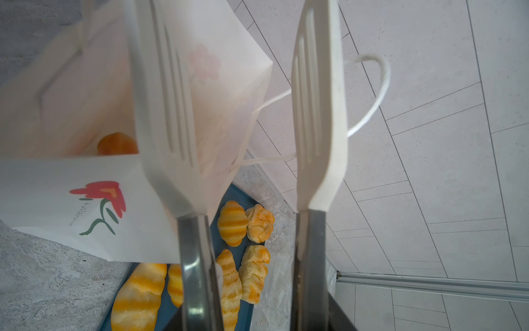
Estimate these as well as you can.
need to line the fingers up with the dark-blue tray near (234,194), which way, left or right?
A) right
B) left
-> B
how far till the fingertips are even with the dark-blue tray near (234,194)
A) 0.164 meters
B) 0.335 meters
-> B
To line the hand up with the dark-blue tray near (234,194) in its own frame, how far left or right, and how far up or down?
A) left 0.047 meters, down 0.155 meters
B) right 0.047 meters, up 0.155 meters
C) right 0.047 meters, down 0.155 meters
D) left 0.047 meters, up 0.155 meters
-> A
